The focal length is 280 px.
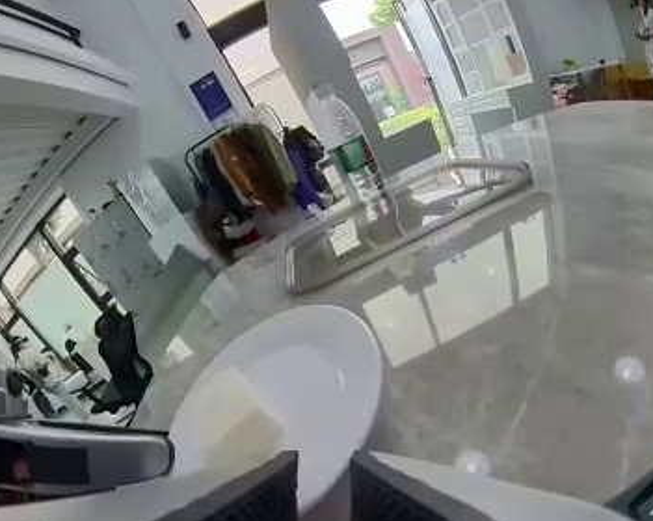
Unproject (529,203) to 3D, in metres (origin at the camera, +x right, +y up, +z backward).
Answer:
(0.220, 0.069, -0.272)

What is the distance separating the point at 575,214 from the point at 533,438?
0.226 meters

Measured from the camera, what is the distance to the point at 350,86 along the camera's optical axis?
166.1 centimetres

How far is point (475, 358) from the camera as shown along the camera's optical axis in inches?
5.77

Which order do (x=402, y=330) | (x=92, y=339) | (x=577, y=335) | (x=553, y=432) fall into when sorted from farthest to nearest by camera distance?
(x=92, y=339) → (x=402, y=330) → (x=577, y=335) → (x=553, y=432)

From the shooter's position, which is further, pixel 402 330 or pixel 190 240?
pixel 190 240

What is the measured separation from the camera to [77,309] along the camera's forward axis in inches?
131.49

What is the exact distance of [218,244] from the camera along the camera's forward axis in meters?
2.877

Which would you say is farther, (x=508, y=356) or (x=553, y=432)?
(x=508, y=356)

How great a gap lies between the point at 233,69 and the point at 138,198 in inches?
67.72

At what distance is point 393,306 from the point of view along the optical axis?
22.9 cm

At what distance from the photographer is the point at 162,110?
2673mm

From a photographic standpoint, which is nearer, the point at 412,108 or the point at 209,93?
the point at 209,93

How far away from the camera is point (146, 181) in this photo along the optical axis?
2527 mm

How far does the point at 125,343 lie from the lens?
184.3cm

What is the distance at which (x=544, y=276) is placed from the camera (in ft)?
0.574

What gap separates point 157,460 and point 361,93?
1.976 metres

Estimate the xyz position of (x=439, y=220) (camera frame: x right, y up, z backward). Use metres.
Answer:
(0.134, 0.050, -0.324)

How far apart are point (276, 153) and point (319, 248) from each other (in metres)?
2.522

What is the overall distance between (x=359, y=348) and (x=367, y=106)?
1.892 metres

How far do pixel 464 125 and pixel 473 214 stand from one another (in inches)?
127.88

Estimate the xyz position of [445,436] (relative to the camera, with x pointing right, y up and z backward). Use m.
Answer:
(0.060, -0.084, -0.114)

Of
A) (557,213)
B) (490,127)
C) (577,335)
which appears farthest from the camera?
(490,127)
